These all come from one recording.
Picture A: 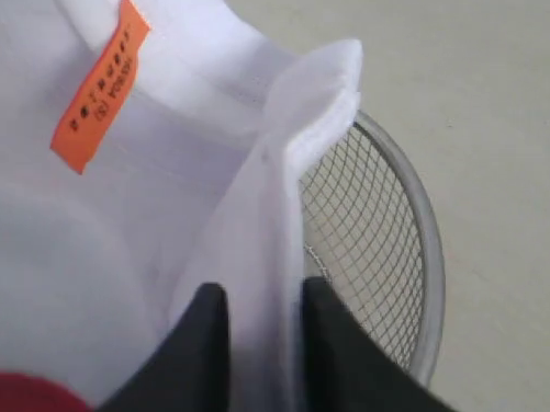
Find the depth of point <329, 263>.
0.269 m.
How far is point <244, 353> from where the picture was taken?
0.108 m.
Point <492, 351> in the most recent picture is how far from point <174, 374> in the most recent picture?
0.181 m.
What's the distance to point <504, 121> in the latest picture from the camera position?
0.274 m.
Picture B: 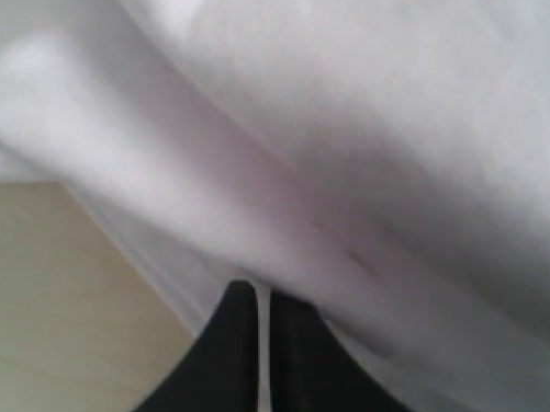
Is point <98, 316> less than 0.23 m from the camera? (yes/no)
Yes.
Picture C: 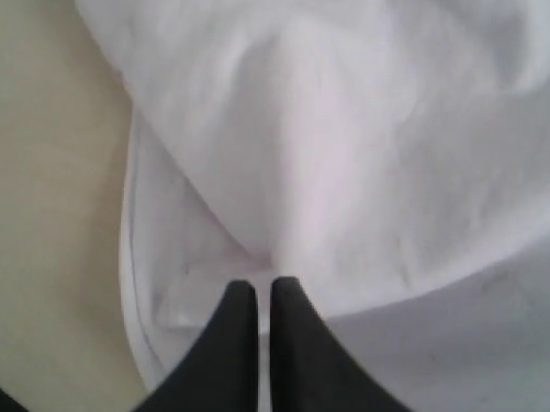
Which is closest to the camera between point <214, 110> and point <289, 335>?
Point <289, 335>.
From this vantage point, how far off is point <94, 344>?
0.209 m.
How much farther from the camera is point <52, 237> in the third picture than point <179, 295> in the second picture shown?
0.051 m.
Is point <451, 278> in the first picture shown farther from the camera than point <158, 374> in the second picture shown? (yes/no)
Yes.
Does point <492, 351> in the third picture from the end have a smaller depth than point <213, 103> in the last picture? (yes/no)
No.
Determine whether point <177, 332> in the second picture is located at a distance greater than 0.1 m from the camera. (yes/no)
Yes.
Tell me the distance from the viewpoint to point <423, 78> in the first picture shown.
0.305 m.
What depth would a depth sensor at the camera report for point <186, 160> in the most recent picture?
0.191 m.
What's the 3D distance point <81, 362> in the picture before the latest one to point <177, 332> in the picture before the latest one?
0.036 m.
